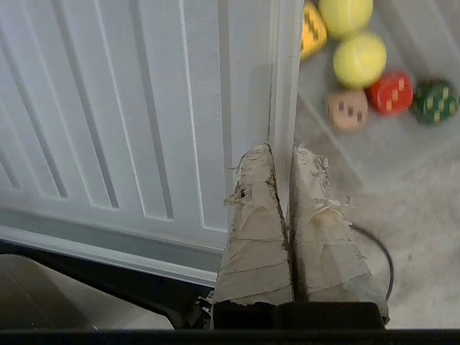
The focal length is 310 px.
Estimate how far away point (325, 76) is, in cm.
42.8
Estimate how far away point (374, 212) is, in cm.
51.6
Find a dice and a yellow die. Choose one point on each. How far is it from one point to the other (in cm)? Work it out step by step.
Dice: pixel (347, 103), depth ≈ 39.2 cm
Yellow die: pixel (313, 25), depth ≈ 35.7 cm
Difference in the image plane ≈ 9.7 cm
Depth difference = 39.2 - 35.7 = 3.5 cm
Straight-line distance = sqrt(difference in the image plane^2 + depth difference^2) = sqrt(9.7^2 + 3.5^2) = 10.3 cm
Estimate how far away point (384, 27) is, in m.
0.406
